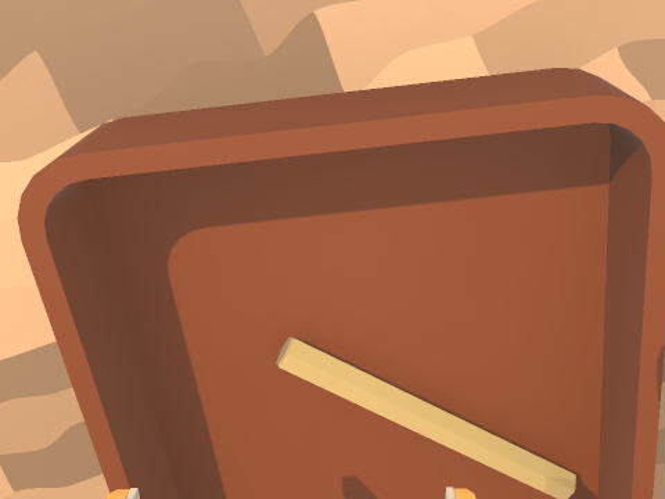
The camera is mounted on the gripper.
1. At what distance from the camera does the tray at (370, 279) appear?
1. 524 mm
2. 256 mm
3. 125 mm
3
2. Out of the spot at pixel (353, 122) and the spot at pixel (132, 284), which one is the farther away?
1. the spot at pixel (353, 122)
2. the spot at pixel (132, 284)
2
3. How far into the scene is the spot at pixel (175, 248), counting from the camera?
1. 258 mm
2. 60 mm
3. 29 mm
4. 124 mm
4
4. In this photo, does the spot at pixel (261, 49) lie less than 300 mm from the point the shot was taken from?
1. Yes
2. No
1
